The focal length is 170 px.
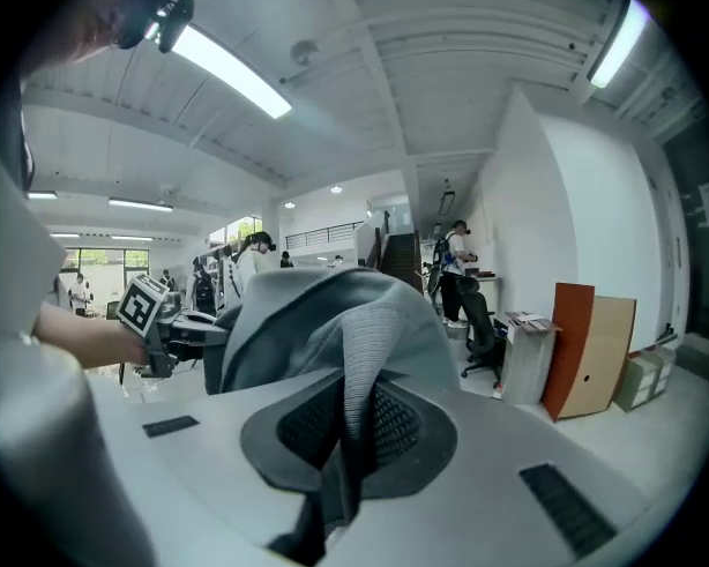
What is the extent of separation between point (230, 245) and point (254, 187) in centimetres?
118.4

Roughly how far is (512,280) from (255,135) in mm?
3645

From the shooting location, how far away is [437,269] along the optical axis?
2.638 m

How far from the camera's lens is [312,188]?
2.699 m

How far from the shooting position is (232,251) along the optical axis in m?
2.669

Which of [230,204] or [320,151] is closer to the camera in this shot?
[320,151]

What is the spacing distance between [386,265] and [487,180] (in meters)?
4.335

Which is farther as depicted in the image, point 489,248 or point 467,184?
point 467,184

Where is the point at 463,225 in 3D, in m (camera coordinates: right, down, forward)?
(1.715, -0.904, 2.413)

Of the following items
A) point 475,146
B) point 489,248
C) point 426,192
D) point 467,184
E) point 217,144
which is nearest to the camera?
point 217,144

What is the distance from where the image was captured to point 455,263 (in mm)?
2449

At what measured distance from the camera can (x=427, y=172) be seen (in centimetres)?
265.7

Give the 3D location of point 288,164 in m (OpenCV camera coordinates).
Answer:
(-1.024, -1.847, 2.293)

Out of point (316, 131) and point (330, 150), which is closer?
point (316, 131)

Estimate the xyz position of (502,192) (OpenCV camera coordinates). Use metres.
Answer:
(1.933, -1.182, 1.713)

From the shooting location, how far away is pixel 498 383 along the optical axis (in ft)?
4.300

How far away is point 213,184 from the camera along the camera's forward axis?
2330mm

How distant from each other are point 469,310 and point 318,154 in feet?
9.085

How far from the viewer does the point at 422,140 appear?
1.843m

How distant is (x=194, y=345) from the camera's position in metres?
0.209

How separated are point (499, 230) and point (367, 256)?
346.8 centimetres

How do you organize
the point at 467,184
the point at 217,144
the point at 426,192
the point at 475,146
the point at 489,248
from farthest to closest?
the point at 426,192 > the point at 467,184 > the point at 489,248 > the point at 475,146 > the point at 217,144

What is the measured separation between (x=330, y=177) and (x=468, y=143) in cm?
206.0
